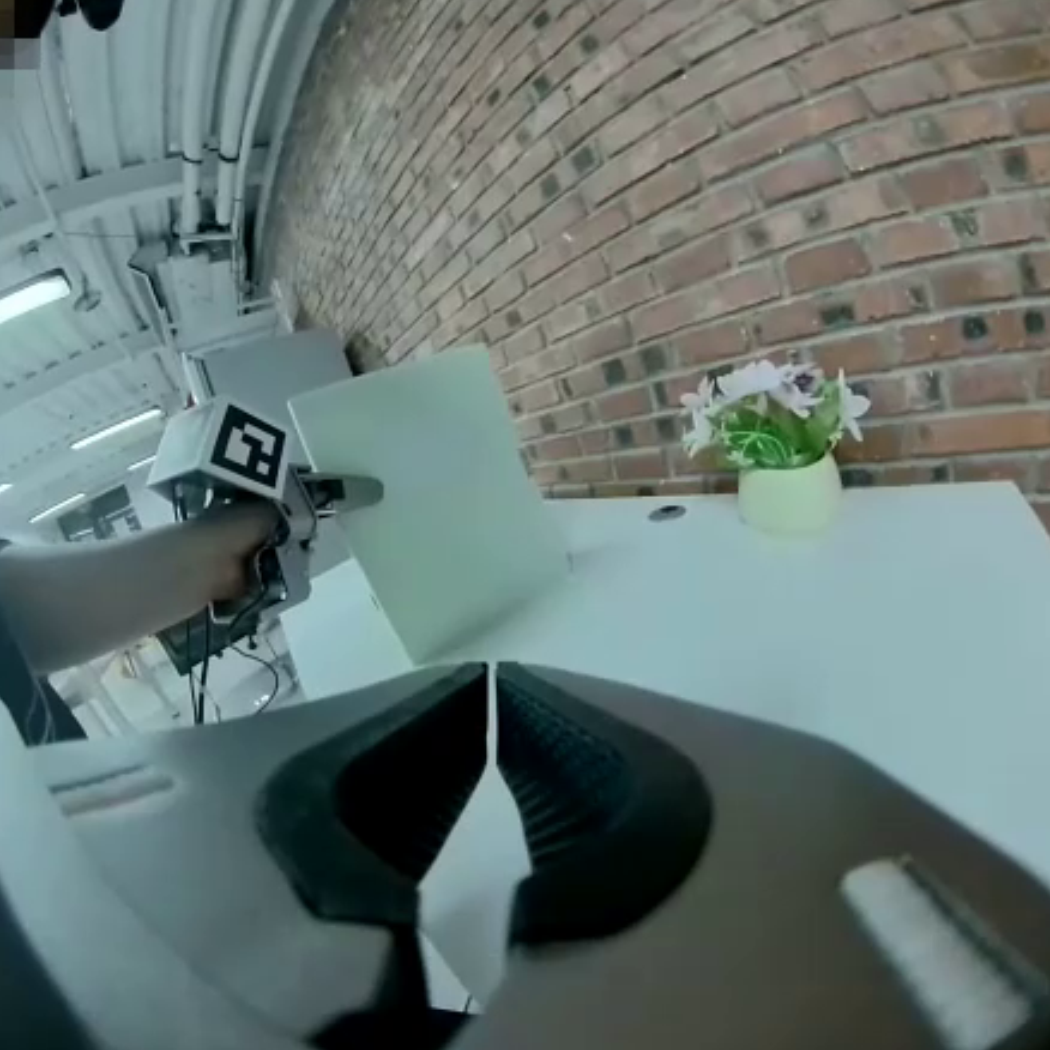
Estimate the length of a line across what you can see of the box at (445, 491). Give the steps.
Physical size ≈ 22.6 cm
Endpoints: (345, 537), (522, 457)
Size in the image = √((522 - 345)² + (537 - 457)²) = 194 px
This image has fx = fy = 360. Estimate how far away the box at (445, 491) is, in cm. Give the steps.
Distance from the camera = focal length × physical size / size in the image = 360 × 22.6 / 194 = 41.9 cm
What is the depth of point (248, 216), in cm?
175.2
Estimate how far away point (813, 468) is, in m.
0.31
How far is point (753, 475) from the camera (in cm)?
36.8
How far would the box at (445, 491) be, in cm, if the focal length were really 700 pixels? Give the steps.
Distance from the camera = focal length × physical size / size in the image = 700 × 22.6 / 194 = 81.5 cm
